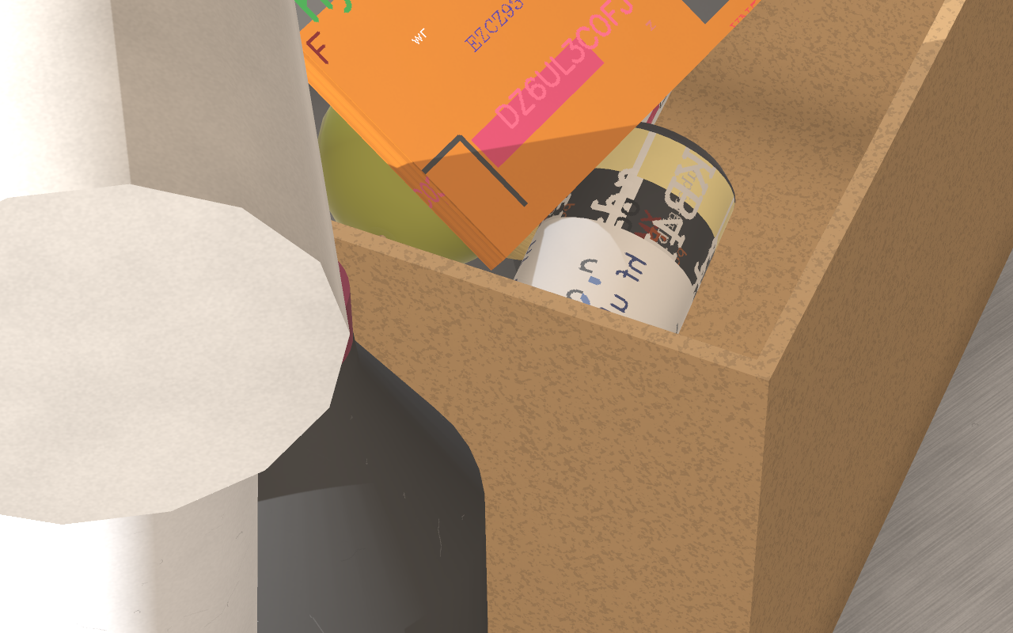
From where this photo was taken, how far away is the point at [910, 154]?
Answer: Roughly 91.4 centimetres.
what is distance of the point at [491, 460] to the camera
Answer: Roughly 90.3 centimetres.
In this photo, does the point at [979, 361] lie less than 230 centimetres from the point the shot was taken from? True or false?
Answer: True.
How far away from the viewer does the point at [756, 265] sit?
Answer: Roughly 114.6 centimetres.
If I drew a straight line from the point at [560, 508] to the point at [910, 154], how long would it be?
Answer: Roughly 13.9 centimetres.
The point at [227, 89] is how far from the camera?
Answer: Roughly 50.5 centimetres.
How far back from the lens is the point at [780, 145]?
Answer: Roughly 118.4 centimetres.
